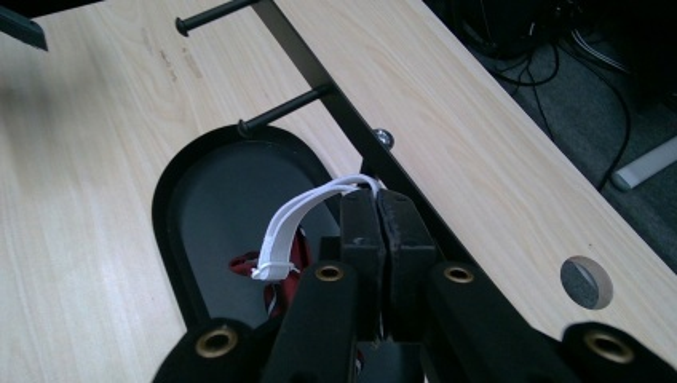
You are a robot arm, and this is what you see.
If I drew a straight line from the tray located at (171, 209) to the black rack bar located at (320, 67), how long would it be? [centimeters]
23.4 cm
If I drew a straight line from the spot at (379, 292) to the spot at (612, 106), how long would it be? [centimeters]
167.6 cm
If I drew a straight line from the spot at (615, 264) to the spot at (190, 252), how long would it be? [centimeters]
39.8 cm
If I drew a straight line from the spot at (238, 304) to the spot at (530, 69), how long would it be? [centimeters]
151.5 cm
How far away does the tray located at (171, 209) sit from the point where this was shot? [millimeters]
317 mm
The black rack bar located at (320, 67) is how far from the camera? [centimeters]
14.7 cm
